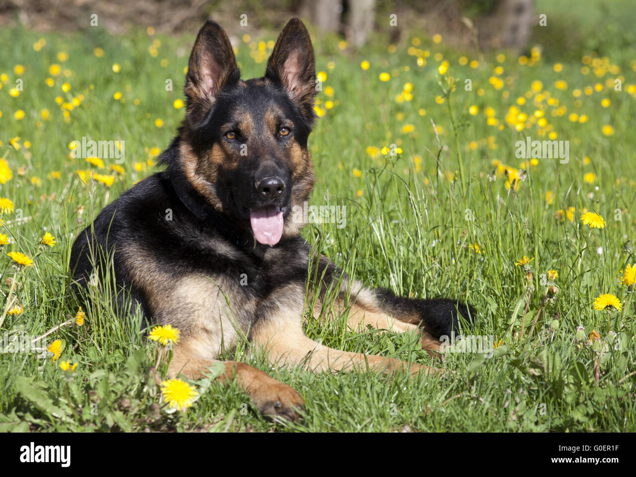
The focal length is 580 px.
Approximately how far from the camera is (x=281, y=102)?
358cm

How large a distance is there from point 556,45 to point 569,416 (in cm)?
1928

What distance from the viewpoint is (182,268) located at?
3.10 metres

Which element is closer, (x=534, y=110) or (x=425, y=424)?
(x=425, y=424)

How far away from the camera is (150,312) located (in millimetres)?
3098

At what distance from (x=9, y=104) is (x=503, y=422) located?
7.53m

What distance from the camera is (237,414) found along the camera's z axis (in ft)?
8.51

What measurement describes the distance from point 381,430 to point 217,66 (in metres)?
2.30

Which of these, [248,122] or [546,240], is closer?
[248,122]

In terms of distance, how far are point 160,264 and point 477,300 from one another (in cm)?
196

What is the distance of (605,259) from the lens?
3697 millimetres

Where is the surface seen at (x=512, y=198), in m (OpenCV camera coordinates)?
(1.48, -0.30, 4.42)

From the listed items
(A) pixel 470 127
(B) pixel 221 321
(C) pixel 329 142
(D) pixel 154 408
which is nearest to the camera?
(D) pixel 154 408

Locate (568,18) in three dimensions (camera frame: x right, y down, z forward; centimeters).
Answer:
(995, -872, 2303)

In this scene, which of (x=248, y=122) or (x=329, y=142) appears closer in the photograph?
(x=248, y=122)

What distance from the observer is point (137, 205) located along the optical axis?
3328mm

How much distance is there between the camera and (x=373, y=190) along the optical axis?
4.34 meters

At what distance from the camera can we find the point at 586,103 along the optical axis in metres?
9.45

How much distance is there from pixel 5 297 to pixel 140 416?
130 cm

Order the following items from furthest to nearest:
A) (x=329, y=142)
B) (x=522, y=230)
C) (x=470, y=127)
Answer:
(x=470, y=127) > (x=329, y=142) > (x=522, y=230)

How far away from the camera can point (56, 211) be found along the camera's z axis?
4.49 m

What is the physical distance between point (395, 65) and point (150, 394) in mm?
10105
